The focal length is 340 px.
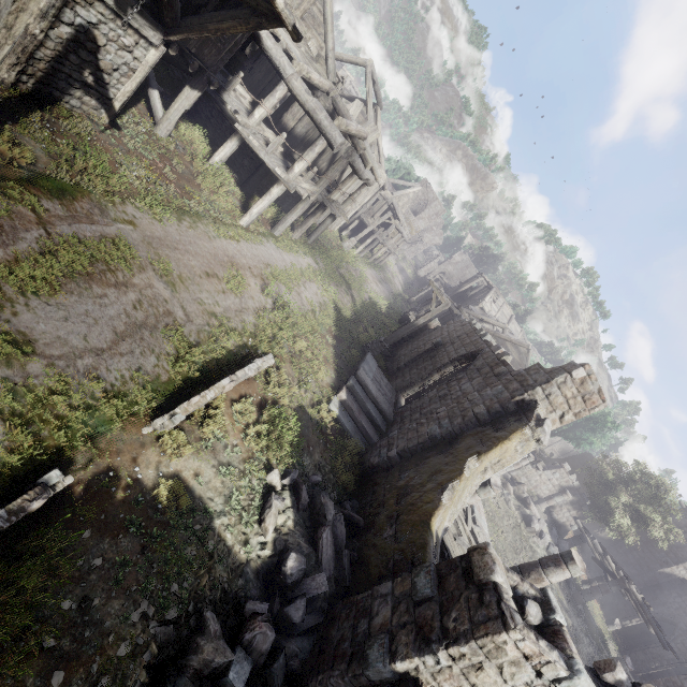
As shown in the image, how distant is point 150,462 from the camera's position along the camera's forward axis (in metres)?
5.79

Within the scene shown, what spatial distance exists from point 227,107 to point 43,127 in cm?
666

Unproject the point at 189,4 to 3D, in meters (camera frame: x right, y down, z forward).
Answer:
(-3.71, -8.16, 8.27)

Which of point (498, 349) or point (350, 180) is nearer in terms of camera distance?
point (498, 349)

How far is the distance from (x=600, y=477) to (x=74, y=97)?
3543 centimetres

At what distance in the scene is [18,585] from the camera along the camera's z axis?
3.67 m

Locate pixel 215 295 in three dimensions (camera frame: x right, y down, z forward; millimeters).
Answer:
(-3440, -1281, 9211)

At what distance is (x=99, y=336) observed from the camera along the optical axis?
5930mm

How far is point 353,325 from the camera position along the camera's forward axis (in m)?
18.5

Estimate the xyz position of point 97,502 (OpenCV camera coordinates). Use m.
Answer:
(-3.52, 2.28, 4.91)

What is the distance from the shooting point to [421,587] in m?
5.56

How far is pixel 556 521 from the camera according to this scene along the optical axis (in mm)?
25391

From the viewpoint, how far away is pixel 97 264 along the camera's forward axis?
263 inches

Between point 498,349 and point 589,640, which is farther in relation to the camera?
point 589,640

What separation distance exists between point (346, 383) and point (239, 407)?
5.24 metres

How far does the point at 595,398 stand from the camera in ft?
28.5

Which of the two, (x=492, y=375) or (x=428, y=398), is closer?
(x=492, y=375)

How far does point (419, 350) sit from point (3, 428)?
16.8 m

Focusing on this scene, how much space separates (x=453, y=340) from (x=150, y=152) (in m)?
14.5

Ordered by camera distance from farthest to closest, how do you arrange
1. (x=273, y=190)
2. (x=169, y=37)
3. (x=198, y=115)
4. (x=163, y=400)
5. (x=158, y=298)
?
(x=198, y=115)
(x=273, y=190)
(x=169, y=37)
(x=158, y=298)
(x=163, y=400)

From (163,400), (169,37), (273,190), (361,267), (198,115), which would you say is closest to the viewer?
(163,400)

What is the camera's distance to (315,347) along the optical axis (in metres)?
12.7

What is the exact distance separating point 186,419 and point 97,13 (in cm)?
879
